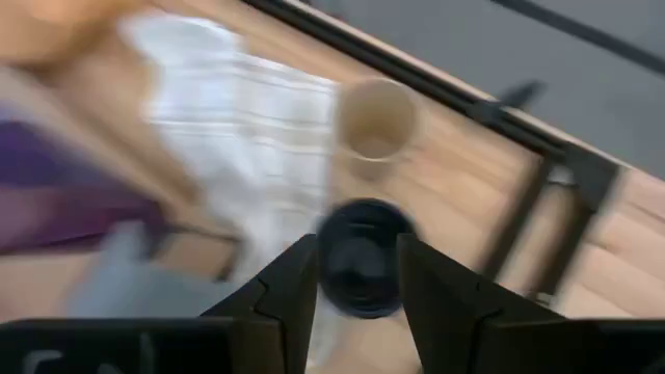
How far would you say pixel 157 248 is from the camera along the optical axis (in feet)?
1.155

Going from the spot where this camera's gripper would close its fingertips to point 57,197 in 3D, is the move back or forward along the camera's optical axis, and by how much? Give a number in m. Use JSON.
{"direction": "forward", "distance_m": 0.109}

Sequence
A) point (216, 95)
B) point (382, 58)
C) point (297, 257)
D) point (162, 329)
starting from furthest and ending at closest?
point (382, 58) > point (216, 95) > point (297, 257) > point (162, 329)

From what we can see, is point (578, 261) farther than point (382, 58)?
No

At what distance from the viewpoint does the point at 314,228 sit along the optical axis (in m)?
0.357

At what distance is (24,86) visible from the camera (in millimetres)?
429

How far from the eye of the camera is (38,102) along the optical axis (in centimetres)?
42.1

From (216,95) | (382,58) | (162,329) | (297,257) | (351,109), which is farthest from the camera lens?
(382,58)

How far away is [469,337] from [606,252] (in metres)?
0.398

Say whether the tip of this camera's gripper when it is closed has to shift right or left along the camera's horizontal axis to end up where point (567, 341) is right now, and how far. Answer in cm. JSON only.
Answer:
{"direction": "right", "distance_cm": 1.9}

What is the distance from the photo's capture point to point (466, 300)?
0.065 metres

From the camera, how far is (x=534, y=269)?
35.7 cm

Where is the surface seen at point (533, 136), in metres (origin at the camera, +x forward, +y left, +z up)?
(0.386, -0.234, 0.062)

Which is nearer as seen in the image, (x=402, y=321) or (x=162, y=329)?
(x=162, y=329)

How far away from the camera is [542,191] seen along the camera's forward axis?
36.7 centimetres

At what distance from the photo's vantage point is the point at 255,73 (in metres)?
0.385

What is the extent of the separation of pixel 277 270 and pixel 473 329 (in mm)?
42

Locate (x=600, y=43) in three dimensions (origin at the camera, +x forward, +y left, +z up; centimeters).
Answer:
(138.0, -111.3, 60.5)

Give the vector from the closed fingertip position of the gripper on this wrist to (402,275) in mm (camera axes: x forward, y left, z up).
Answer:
(-9, -11, -7)

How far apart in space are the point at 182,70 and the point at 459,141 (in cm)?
34.9

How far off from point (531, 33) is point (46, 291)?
173.3cm

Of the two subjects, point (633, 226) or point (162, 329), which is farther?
point (633, 226)

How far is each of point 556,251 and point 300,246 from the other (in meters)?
0.366

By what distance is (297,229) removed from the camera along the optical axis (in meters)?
0.351

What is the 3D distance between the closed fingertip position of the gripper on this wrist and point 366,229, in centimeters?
19.9

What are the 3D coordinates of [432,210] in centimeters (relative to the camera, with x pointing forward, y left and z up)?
(39.0, -11.9, -2.3)

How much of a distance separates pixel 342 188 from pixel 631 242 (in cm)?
31.6
